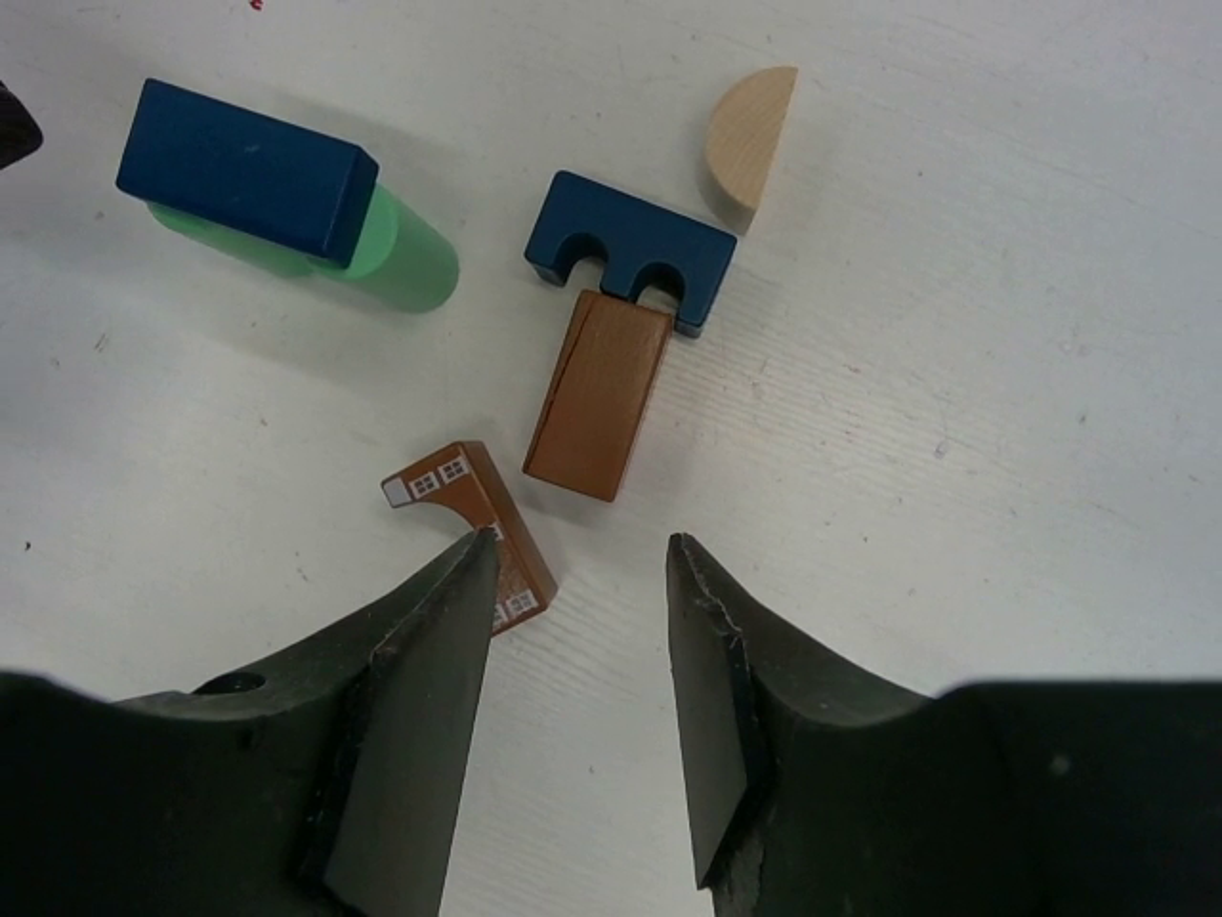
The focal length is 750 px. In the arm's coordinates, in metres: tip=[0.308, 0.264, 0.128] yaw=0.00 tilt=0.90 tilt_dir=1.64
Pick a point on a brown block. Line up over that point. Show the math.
Brown block: at (617, 339)
Where the gripper would land: (620, 519)
Gap right in the image ≈ 0.001 m
Gap up in the image ≈ 0.056 m
Image right, in the arm's axes = (cos(yaw), sin(yaw)) = (cos(0.00), sin(0.00)) = (1.000, 0.000)
Image up, in the arm's axes = (-sin(yaw), cos(yaw)) = (0.000, 1.000)
Move = gap right × image right + gap up × image up = 0.001 × (1.000, 0.000) + 0.056 × (0.000, 1.000) = (0.001, 0.056) m
Goal = tip + move = (0.308, 0.264) + (0.001, 0.056) = (0.309, 0.320) m
Distance to move = √(0.001² + 0.056²) = 0.056 m
Lined up before moving (within 0.02 m)? 0.056 ≥ 0.02, so no
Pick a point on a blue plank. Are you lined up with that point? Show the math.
Blue plank: at (281, 182)
Where the gripper would land: (620, 519)
Gap right in the image ≈ -0.080 m
Gap up in the image ≈ 0.088 m
Image right, in the arm's axes = (cos(yaw), sin(yaw)) = (cos(0.00), sin(0.00)) = (1.000, 0.000)
Image up, in the arm's axes = (-sin(yaw), cos(yaw)) = (0.000, 1.000)
Move = gap right × image right + gap up × image up = -0.080 × (1.000, 0.000) + 0.088 × (0.000, 1.000) = (-0.080, 0.088) m
Goal = tip + move = (0.308, 0.264) + (-0.080, 0.088) = (0.228, 0.352) m
Distance to move = √((-0.080)² + 0.088²) = 0.119 m
Lined up (within 0.02 m)? 0.119 ≥ 0.02, so no
